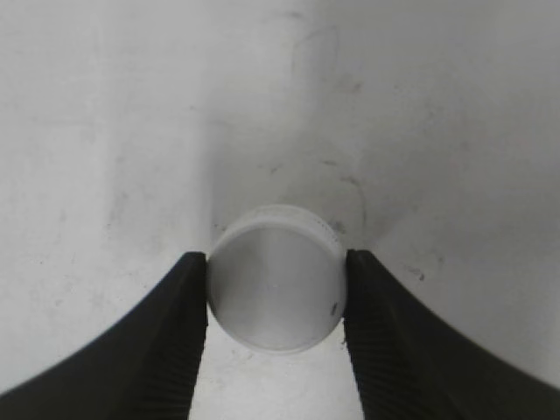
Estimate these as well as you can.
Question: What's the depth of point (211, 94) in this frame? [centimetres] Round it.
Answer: 13 centimetres

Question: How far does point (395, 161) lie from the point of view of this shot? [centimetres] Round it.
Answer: 13 centimetres

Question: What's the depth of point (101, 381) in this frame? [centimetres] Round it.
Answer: 6 centimetres

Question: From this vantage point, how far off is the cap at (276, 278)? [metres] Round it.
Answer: 0.11 metres

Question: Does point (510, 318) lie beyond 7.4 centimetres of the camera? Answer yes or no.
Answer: yes

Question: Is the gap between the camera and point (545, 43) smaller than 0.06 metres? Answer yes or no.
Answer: no

